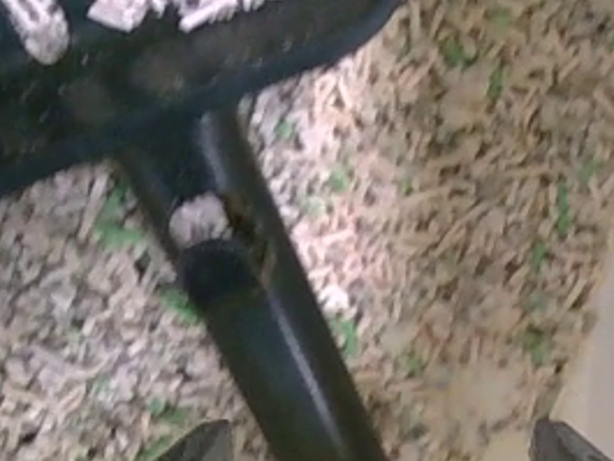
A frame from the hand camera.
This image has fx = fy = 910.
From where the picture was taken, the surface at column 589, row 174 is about 20 centimetres away.
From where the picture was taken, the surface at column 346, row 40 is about 16 centimetres away.
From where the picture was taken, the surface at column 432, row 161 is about 19 centimetres away.
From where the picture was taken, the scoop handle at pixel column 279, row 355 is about 17 centimetres away.
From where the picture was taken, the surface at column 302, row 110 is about 18 centimetres away.
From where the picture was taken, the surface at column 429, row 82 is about 19 centimetres away.
